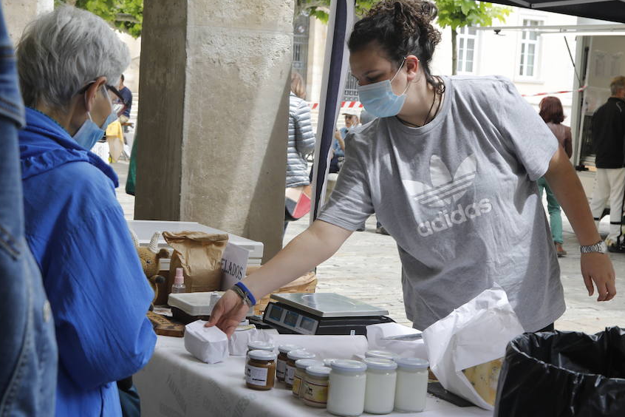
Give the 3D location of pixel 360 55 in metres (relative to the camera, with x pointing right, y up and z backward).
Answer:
(0.15, 0.48, -3.09)

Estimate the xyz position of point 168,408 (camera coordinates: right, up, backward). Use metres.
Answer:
(-0.42, -0.57, -2.83)

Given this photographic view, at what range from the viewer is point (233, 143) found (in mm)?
4879

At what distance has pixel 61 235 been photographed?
1790 mm

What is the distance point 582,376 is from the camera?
5.28 ft

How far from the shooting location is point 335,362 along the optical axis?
229 centimetres

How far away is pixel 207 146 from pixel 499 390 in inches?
127

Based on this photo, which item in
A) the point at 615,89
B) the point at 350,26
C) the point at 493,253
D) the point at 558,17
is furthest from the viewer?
the point at 558,17

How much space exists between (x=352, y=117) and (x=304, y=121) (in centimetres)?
860

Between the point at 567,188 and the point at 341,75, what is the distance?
2493 mm

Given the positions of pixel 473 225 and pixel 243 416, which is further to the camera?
pixel 473 225

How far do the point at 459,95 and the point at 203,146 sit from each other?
6.59ft

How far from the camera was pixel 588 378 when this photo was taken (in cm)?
160

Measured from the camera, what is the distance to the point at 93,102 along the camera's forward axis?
2012mm

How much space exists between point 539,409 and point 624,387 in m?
0.14

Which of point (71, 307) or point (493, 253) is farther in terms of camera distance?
point (493, 253)

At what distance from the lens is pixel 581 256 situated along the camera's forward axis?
3.20 meters

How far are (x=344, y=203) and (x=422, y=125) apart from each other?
1.12 feet

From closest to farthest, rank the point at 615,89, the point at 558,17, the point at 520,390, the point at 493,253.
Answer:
1. the point at 520,390
2. the point at 493,253
3. the point at 615,89
4. the point at 558,17

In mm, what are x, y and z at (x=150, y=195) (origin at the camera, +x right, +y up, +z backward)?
(-850, 68, -5131)

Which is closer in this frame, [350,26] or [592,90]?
[350,26]

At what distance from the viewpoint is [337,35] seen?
531 centimetres

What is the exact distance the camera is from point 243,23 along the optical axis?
481 cm
